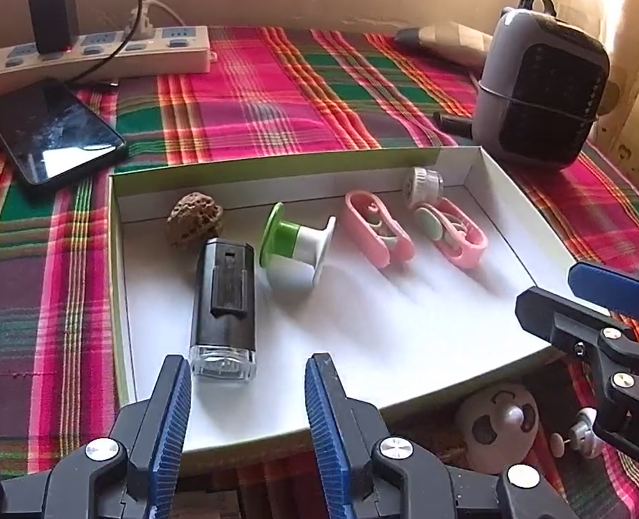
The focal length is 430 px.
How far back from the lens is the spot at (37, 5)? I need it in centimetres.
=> I'd say 27.6 cm.
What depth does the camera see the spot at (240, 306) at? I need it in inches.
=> Roughly 6.9 in.
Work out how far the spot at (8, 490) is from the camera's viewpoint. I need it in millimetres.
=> Its depth is about 58 mm.
